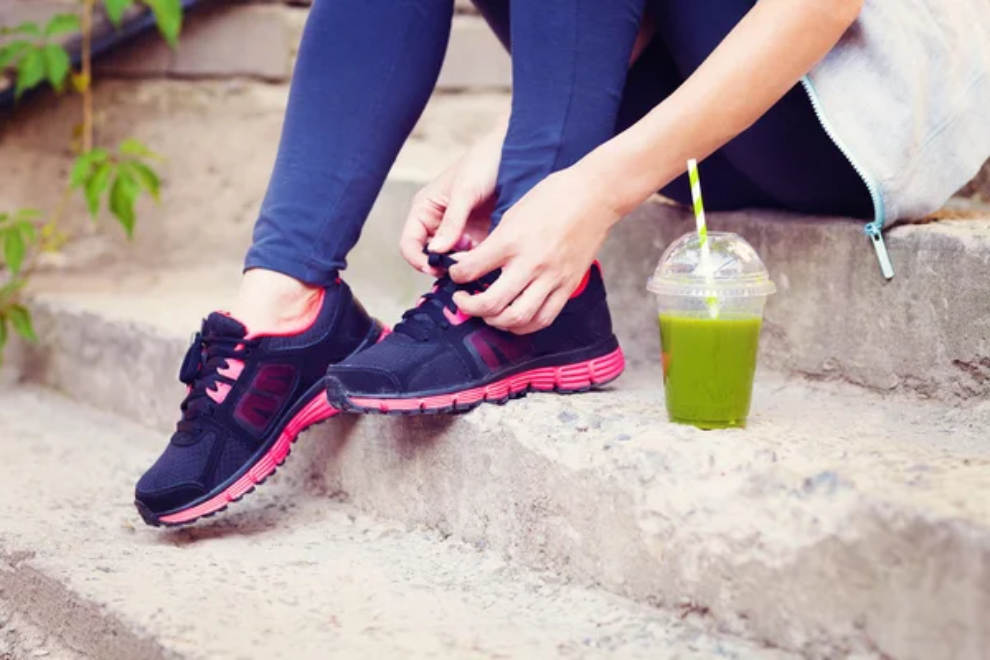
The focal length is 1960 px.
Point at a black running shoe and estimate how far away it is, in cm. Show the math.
Position in the image: (479, 355)
Edge pixels: (327, 381), (614, 335)
Span in pixels = √((614 - 327)² + (381 - 335)²) = 291 px
Real span ≈ 25.3 cm
Distance from the camera = focal length · real span / span in pixels = 1960 · 25.3 / 291 = 170.4 cm
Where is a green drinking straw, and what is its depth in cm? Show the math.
Position in the image: (702, 233)
Edge pixels: (692, 159), (715, 317)
Span in pixels = √((715 - 692)² + (317 - 159)²) = 160 px
Real span ≈ 12.7 cm
Distance from the camera = focal length · real span / span in pixels = 1960 · 12.7 / 160 = 155.6 cm
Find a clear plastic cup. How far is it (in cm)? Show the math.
Position in the image: (710, 327)
Edge pixels: (708, 428), (713, 231)
Span in pixels = √((713 - 708)² + (428 - 231)²) = 197 px
Real span ≈ 15.8 cm
Distance from the camera = focal length · real span / span in pixels = 1960 · 15.8 / 197 = 157.2 cm
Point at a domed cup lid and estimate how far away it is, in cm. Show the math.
Position in the image: (711, 269)
Edge pixels: (654, 271), (766, 269)
Span in pixels = √((766 - 654)² + (271 - 269)²) = 112 px
Real span ≈ 9.0 cm
Distance from the camera = focal length · real span / span in pixels = 1960 · 9.0 / 112 = 157.5 cm
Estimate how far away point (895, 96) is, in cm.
169.4
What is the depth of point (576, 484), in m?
1.60
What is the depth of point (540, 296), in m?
1.66
